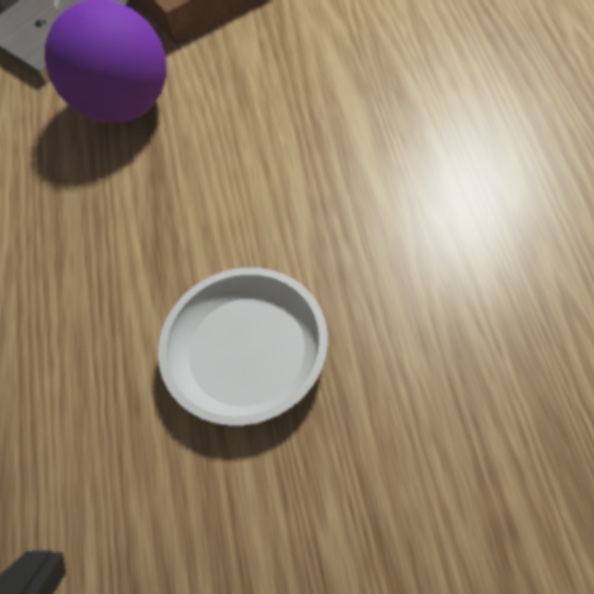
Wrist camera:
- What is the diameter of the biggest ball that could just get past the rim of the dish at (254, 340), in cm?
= 7.5
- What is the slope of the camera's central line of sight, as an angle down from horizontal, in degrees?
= 62
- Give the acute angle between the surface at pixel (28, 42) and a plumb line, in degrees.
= 90
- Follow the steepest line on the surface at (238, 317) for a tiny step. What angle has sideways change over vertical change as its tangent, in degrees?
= 90
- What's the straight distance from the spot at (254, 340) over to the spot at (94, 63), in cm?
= 17.8
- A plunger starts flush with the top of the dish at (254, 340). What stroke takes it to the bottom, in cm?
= 1.1
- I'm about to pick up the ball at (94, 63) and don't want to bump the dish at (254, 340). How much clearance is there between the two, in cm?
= 12.3
